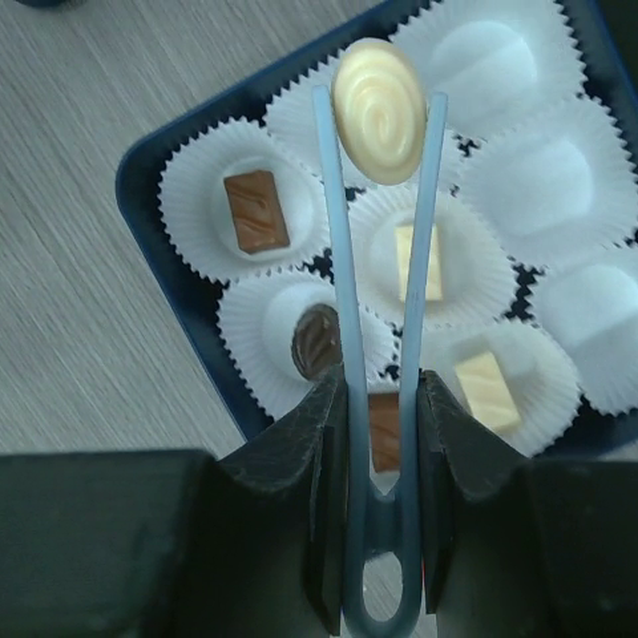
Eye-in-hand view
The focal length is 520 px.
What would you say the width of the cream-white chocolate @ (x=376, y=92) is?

Around 2.5 centimeters across.

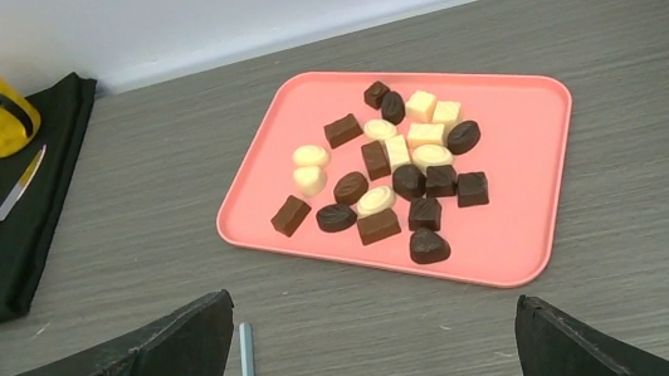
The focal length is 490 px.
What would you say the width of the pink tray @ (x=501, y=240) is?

Around 30.7 centimeters across.

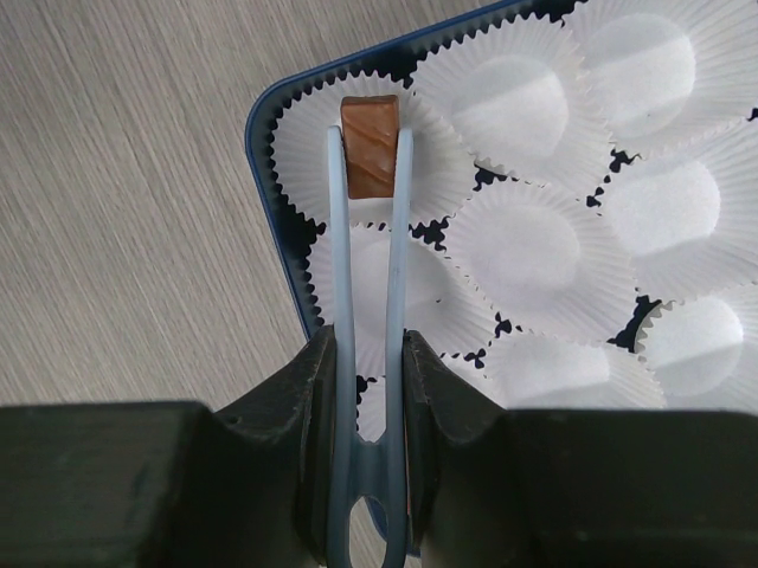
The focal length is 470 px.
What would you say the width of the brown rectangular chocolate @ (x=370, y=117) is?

Around 1.7 centimeters across.

